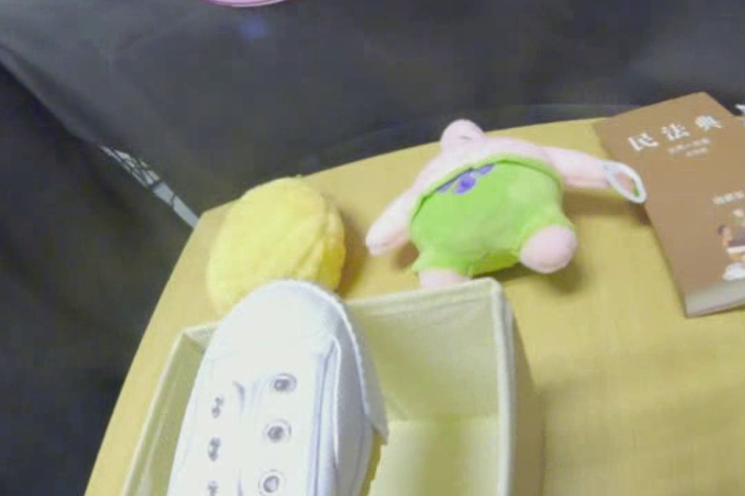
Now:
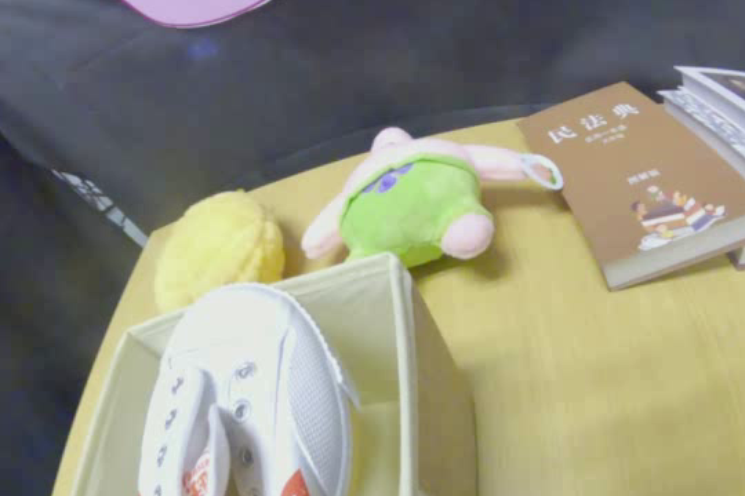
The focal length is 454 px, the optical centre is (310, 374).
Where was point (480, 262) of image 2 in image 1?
[558, 276]
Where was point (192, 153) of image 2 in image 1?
[249, 134]
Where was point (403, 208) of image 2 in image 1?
[481, 212]
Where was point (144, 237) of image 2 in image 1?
[194, 218]
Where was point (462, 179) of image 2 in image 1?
[546, 186]
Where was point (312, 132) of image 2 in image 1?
[375, 118]
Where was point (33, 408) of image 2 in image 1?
[73, 391]
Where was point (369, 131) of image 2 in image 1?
[437, 120]
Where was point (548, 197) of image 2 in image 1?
[629, 209]
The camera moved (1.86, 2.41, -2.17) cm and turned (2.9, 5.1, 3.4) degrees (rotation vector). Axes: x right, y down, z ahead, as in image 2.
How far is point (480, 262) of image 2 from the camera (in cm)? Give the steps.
Match in image 1: (558, 276)
Lens distortion: too large to triangulate
Depth ≈ 39.8 cm
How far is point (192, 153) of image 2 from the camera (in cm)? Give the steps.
Match in image 1: (249, 134)
Lens distortion: too large to triangulate
Depth ≈ 70.7 cm
